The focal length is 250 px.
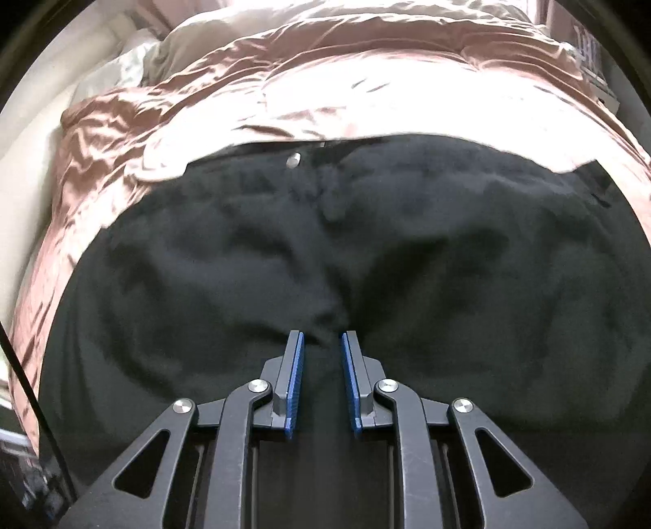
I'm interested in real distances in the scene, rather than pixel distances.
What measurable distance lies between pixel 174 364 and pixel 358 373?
11.9 cm

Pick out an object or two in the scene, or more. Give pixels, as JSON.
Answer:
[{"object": "small metal button", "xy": [293, 160]}, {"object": "pink satin bedspread", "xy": [326, 81]}]

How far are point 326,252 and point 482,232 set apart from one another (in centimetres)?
9.8

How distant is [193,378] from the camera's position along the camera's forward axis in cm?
13.1

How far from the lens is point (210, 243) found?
0.537 feet

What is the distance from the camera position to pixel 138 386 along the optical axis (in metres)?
0.129

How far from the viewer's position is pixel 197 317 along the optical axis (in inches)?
5.61

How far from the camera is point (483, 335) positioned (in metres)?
0.116

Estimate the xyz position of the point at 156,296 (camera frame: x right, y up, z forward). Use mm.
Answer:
(-115, -16, 150)

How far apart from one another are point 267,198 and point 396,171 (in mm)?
95

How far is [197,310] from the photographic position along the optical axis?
0.143 metres

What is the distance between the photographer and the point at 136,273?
0.158 metres

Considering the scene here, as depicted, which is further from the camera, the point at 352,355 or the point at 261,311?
the point at 261,311

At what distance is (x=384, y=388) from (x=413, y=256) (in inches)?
3.23

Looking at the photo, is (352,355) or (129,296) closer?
(352,355)

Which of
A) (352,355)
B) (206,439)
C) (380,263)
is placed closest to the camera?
(206,439)

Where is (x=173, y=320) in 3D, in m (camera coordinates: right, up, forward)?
(-0.096, -0.030, 0.144)

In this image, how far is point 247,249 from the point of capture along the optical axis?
0.161m
